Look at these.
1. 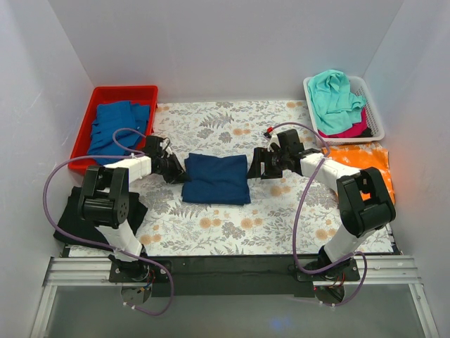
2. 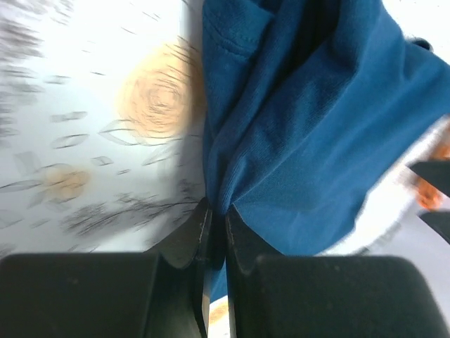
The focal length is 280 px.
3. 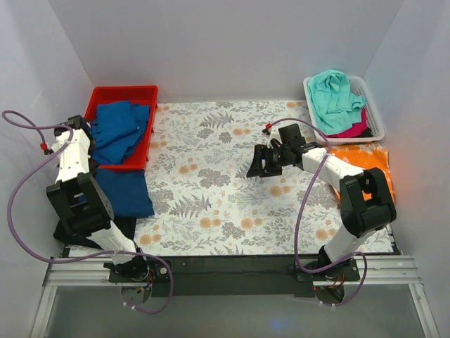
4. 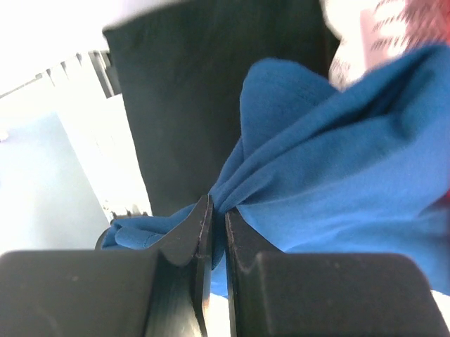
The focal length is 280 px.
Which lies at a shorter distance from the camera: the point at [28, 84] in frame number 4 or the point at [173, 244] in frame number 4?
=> The point at [28, 84] in frame number 4 and the point at [173, 244] in frame number 4 differ in depth, and the closer of them is the point at [173, 244] in frame number 4.
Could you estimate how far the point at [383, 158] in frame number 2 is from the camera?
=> The photo places the point at [383, 158] in frame number 2 at a depth of 239 millimetres.
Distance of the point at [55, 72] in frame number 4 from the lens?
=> The point at [55, 72] in frame number 4 lies at roughly 338 millimetres from the camera.
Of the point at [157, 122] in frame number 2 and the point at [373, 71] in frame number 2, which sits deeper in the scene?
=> Of the two, the point at [157, 122] in frame number 2 and the point at [373, 71] in frame number 2, the farther is the point at [373, 71] in frame number 2.
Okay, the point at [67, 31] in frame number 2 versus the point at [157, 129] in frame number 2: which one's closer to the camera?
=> Looking at the point at [67, 31] in frame number 2 and the point at [157, 129] in frame number 2, the camera sits closer to the point at [67, 31] in frame number 2.
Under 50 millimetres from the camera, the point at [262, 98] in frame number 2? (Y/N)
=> N.
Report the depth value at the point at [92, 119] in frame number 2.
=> The point at [92, 119] in frame number 2 sits 96 millimetres from the camera.
